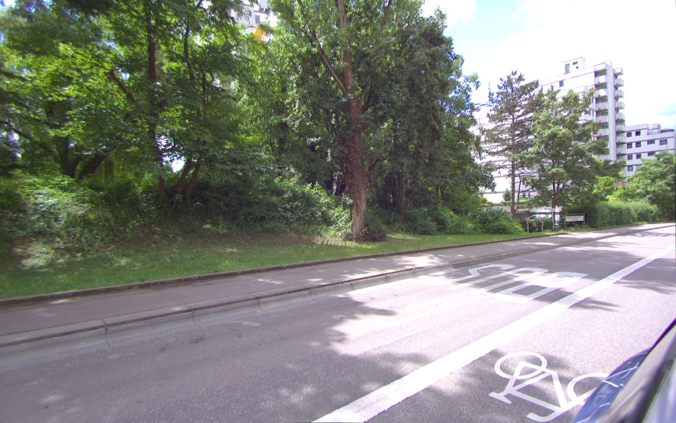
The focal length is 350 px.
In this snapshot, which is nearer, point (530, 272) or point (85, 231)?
point (530, 272)

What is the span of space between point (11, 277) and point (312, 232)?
355 inches

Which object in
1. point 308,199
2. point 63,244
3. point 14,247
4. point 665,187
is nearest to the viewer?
point 14,247

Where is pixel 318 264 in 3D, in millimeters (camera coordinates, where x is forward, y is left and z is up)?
(8452, 372, -1324)

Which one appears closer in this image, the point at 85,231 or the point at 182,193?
the point at 85,231

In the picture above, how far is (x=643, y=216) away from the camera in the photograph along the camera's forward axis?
34.6 metres

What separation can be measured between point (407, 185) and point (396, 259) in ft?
50.6

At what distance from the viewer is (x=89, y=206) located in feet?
36.7

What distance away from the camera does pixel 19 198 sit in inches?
421

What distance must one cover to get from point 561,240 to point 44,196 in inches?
751

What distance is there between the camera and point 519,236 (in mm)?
16246

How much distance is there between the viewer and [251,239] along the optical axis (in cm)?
1216

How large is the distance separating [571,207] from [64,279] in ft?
101

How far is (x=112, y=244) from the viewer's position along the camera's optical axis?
10.1 m

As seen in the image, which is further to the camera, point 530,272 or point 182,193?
point 182,193

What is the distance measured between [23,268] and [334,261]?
7.19 m

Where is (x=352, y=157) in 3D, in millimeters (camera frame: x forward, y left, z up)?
(13642, -732, 1883)

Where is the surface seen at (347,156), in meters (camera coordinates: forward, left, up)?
(13.72, -0.56, 1.93)

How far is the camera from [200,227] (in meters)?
12.3

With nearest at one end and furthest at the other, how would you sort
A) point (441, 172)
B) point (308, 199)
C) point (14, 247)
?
1. point (14, 247)
2. point (308, 199)
3. point (441, 172)

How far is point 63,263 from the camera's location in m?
8.51

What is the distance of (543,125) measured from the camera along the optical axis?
24.3 metres

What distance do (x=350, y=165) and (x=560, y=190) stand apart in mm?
18821
